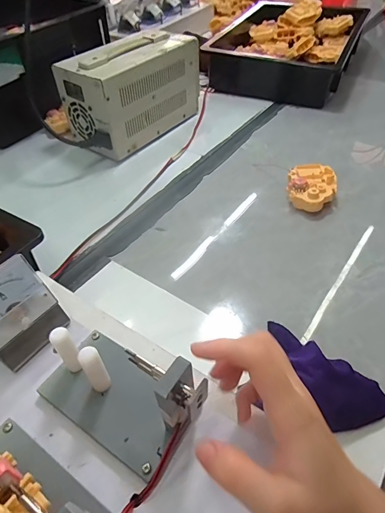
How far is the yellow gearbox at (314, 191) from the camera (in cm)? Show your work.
Edge pixels: (286, 188), (337, 188)
Real span ≈ 8.1 cm
Apparent span = 337 − 286 = 51 px
Focal length ≈ 350 px
Depth = focal length × real span ÷ apparent span = 350 × 8.1 ÷ 51 = 55.6 cm
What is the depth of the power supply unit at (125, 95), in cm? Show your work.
Edge pixels: (61, 101), (199, 49)
Real span ≈ 28.8 cm
Apparent span = √((199 − 61)² + (101 − 49)²) = 147 px
Depth = focal length × real span ÷ apparent span = 350 × 28.8 ÷ 147 = 68.6 cm
